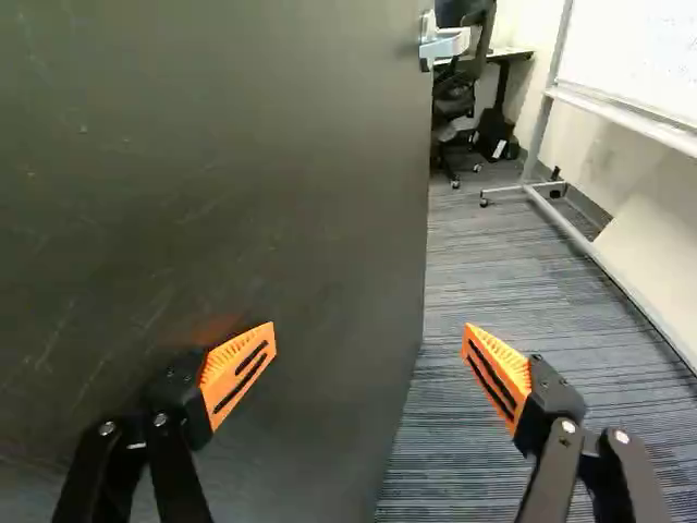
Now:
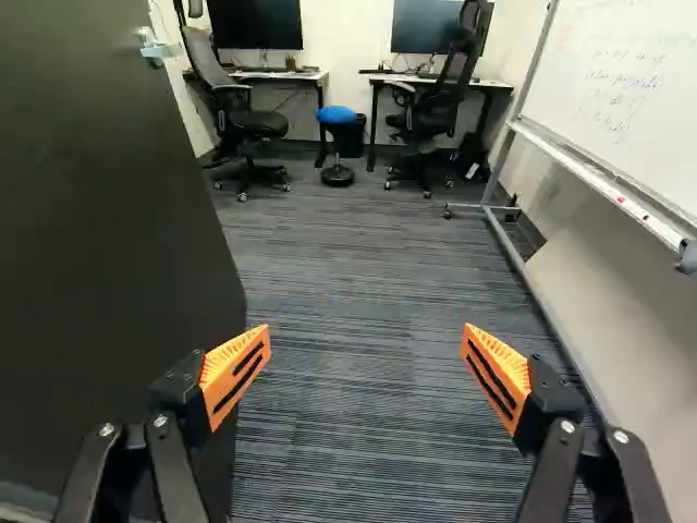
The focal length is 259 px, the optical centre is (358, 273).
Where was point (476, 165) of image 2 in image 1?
[503, 142]
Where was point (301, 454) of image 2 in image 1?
[391, 509]
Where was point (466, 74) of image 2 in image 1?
[484, 46]
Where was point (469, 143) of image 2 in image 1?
[488, 120]
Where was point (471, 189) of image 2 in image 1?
[501, 169]
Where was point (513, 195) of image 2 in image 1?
[554, 168]
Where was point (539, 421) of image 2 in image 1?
on the gripper
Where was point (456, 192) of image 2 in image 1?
[487, 176]
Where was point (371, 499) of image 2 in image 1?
out of view
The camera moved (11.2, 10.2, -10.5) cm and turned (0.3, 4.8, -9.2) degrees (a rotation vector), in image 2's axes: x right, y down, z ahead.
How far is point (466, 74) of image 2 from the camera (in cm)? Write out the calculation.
In image 1: (484, 46)
Lens distortion: small
Corrected for the turn = (484, 46) rotated by (-0.3, -4.8, 9.2) degrees = (490, 78)
Parallax in x = 490 - 466 = 24 px
Pixels from centre = 490 - 358 = 132 px
Depth = (focal length * move right - pixels from centre * move ahead) / parallax = (259 * 11.2 - 132 * (-10.5)) / 24 = (2900.8 - (-1386)) / 24 = 4286.8 / 24 = 178.6 cm
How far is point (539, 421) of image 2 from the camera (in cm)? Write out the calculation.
In image 1: it moves with the camera, so can't triangulate
Estimated depth: about 10.7 cm
